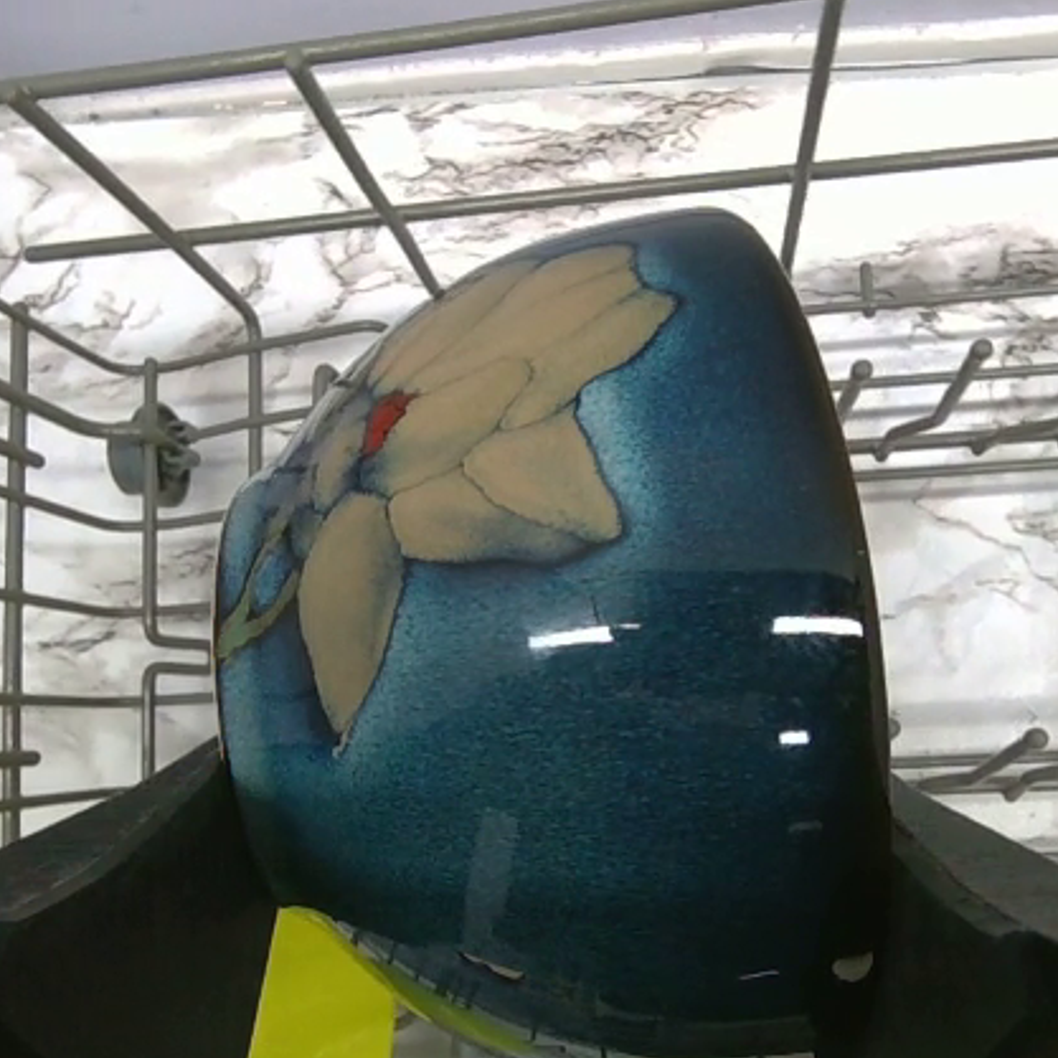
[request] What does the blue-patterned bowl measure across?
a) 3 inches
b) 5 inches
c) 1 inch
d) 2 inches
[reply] a) 3 inches
